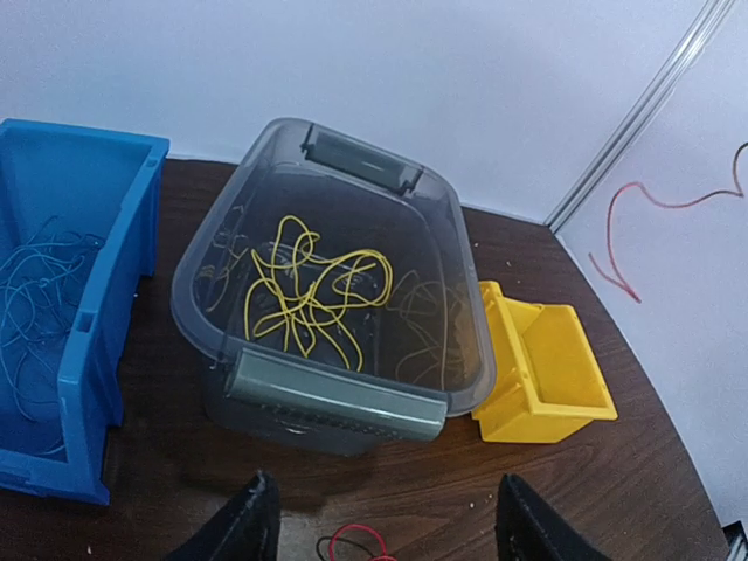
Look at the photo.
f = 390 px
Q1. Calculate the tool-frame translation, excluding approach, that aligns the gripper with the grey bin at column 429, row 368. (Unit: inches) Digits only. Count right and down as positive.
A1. (+1.1, +2.5)

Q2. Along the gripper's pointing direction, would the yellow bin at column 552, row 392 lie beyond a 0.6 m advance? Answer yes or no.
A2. no

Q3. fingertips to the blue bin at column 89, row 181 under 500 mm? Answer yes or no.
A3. yes

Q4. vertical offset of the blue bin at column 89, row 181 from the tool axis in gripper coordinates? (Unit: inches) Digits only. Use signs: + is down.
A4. -2.6

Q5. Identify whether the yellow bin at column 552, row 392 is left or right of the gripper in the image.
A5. right

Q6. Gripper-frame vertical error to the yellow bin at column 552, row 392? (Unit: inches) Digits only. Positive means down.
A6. +6.8

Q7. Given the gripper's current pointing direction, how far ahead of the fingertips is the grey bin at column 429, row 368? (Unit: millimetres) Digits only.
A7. 148

